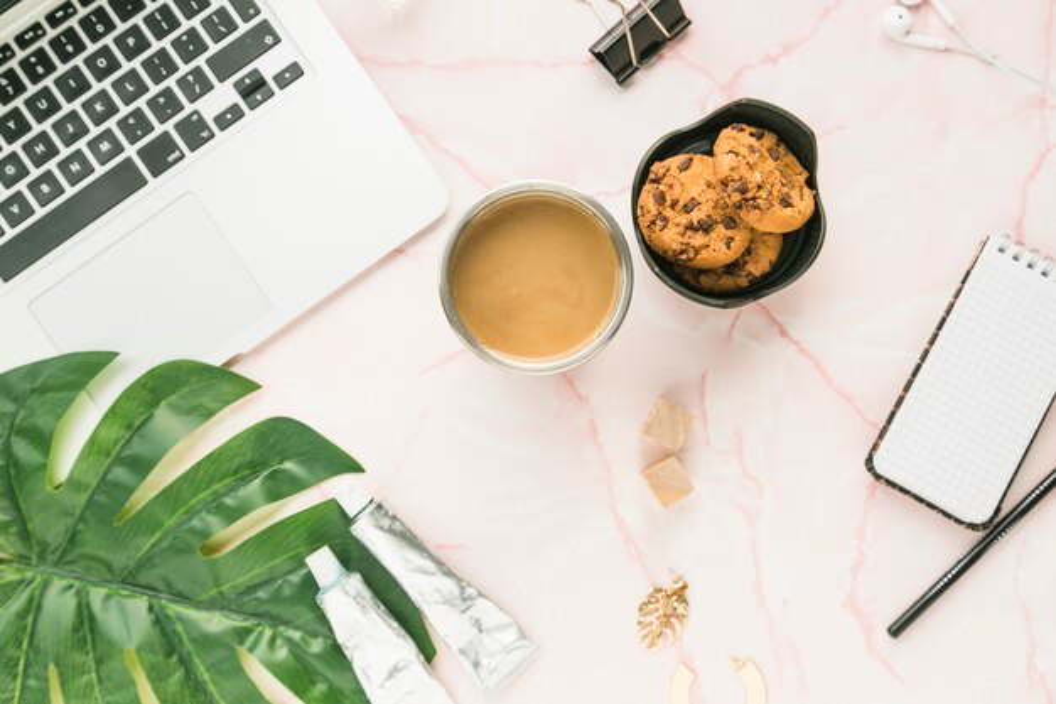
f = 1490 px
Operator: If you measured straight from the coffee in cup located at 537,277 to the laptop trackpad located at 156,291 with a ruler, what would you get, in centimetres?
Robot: 20.5 cm.
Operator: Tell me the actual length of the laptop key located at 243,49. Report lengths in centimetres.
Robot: 3.8 cm.
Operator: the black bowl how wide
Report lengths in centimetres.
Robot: 10.0 cm.
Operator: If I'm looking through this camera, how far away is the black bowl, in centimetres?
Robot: 74.5 cm.
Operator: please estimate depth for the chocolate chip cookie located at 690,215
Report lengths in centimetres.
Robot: 71.4 cm.
